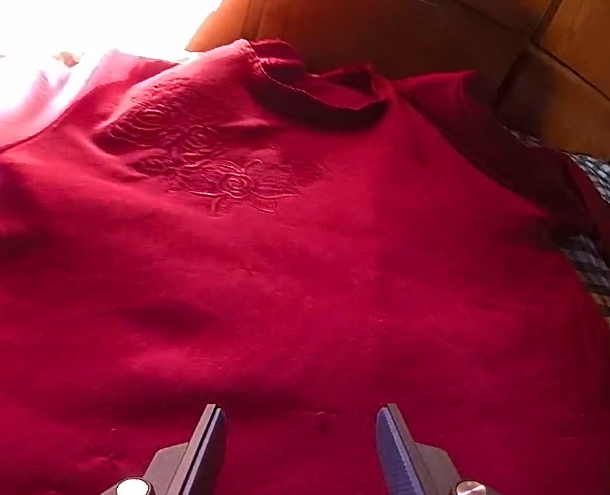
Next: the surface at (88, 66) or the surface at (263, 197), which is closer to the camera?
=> The surface at (263, 197).
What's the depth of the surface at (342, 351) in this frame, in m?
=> ~0.196 m.
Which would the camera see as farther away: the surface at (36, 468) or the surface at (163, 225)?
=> The surface at (163, 225).
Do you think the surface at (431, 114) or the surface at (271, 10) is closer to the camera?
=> The surface at (431, 114).
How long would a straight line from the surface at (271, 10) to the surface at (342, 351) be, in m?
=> ~0.440 m.
